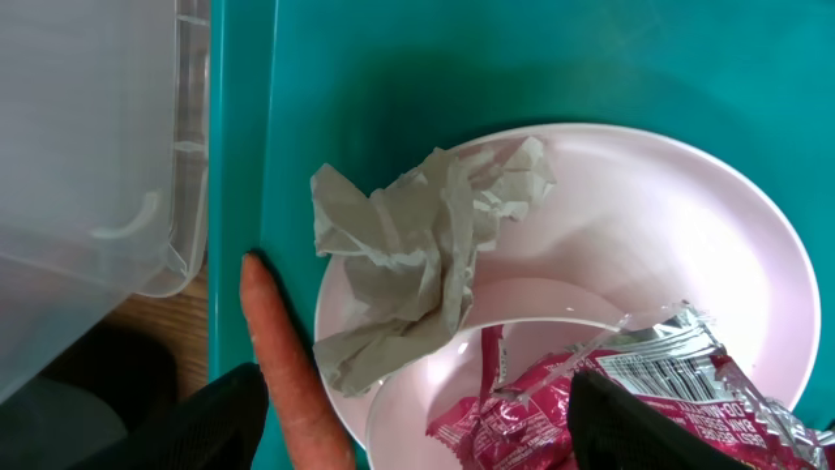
From fingertips to the pink plate at column 656, row 230, what's the distance in cm? Reply in plain English.
Distance from the claw tips to the pink plate at column 656, row 230 is estimated at 10.7 cm.
From fingertips to the orange carrot, what's the distance in cm? Reply in plain English.
Distance from the claw tips to the orange carrot is estimated at 12.7 cm.
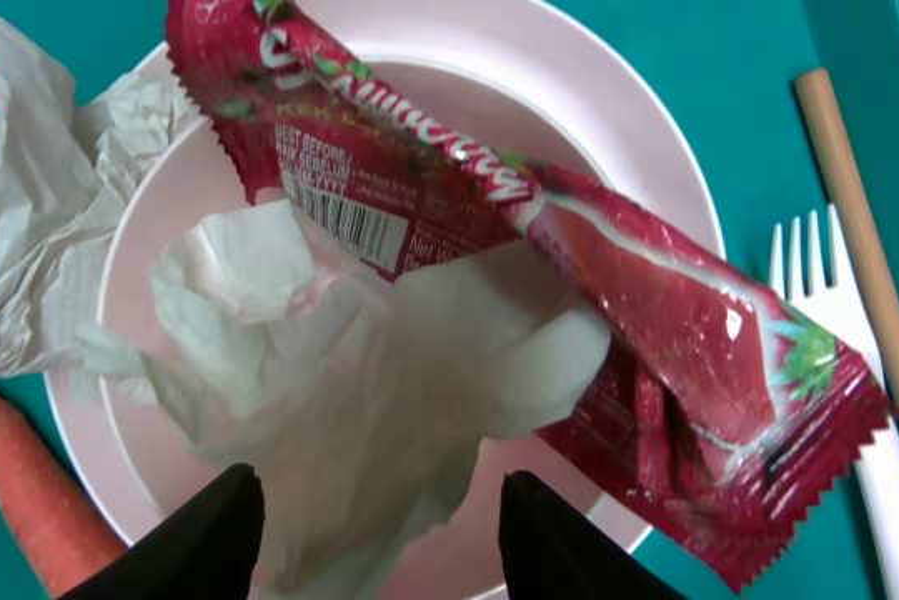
From fingertips to the teal tray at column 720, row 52, what's the distance in cm? Reply in plain English.
Distance from the claw tips to the teal tray is estimated at 16.0 cm.
From fingertips to the red wrapper, what's the distance in cm? Reply in plain English.
Distance from the claw tips to the red wrapper is estimated at 5.9 cm.
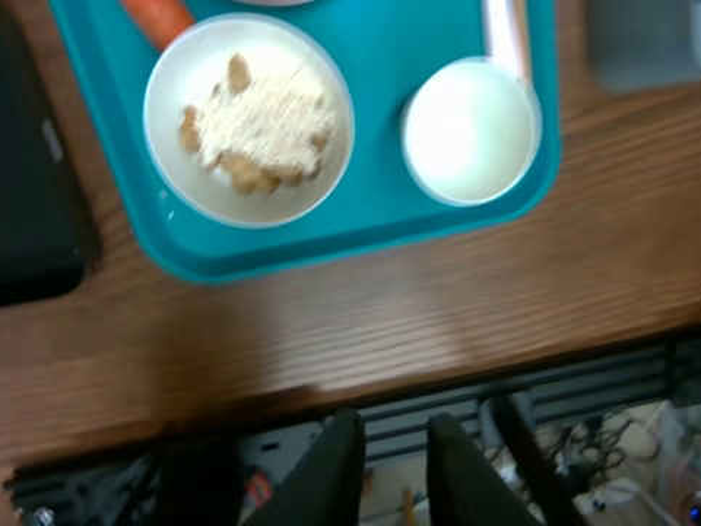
From fingertips to the orange carrot, what's the distance in cm? Reply in plain English.
Distance from the claw tips to the orange carrot is estimated at 27.7 cm.
